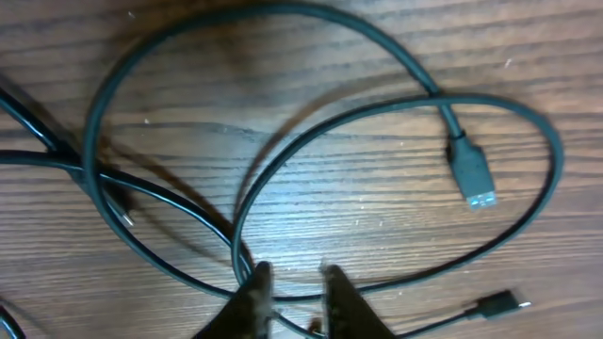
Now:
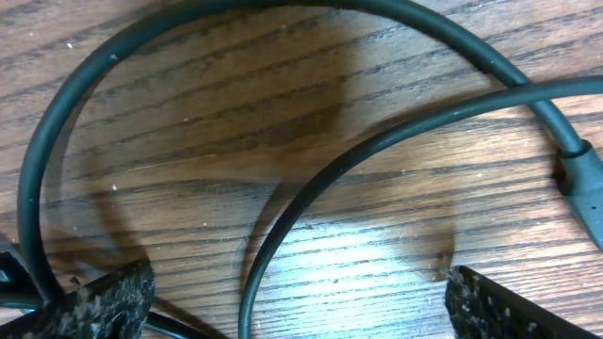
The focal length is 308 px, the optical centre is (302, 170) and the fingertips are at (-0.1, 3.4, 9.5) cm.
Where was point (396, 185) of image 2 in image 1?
[346, 143]
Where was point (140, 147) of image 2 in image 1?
[170, 96]
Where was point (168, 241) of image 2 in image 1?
[183, 164]
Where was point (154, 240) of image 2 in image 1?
[172, 162]
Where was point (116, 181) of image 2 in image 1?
[149, 117]
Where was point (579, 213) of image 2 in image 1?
[455, 174]
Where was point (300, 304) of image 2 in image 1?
[270, 218]
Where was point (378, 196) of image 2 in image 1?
[334, 149]
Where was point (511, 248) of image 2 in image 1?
[413, 192]
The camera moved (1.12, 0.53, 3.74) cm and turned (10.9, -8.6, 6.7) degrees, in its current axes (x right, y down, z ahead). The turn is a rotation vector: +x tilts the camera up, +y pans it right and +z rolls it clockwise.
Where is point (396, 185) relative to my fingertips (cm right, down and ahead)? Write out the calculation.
In image 1: (346, 143)
Lens distortion: small
Without the rotation = (346, 143) rotated by (-10.9, 8.6, -6.7) degrees = (394, 194)
Parallax in y = 194 - 185 = 9 px, too small to triangulate
Estimated depth ~ 8.5 cm
Right of the camera = (x - centre x) * depth / focal length = (396 - 302) * 8.5 / 308 = 2.6 cm
Down from the camera = (y - centre y) * depth / focal length = (185 - 170) * 8.5 / 308 = 0.4 cm
Offset = (right, down, depth) - fingertips = (2.6, 0.4, 8.5) - (-0.1, 3.4, 9.5) = (2.7, -3.0, -1.0) cm
Is that point where the fingertips would close? no
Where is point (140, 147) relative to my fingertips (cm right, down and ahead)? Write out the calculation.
In image 1: (170, 96)
Lens distortion: small
Without the rotation = (170, 96) rotated by (-10.9, 8.6, -6.7) degrees = (220, 170)
Parallax in x = 220 - 140 = 80 px
Pixels from centre = 220 - 302 = -82 px
Depth = (focal length * move right - pixels from centre * move ahead) / parallax = (308 * 1.12 - (-82) * 3.74) / 80 = (344.96 - (-306.68)) / 80 = 651.64 / 80 = 8.1 cm
Right of the camera = (x - centre x) * depth / focal length = (140 - 302) * 8.1 / 308 = -4.3 cm
Down from the camera = (y - centre y) * depth / focal length = (147 - 170) * 8.1 / 308 = -0.6 cm
Offset = (right, down, depth) - fingertips = (-4.3, -0.6, 8.1) - (-0.1, 3.4, 9.5) = (-4.2, -4.0, -1.4) cm
Is that point where the fingertips would close? no
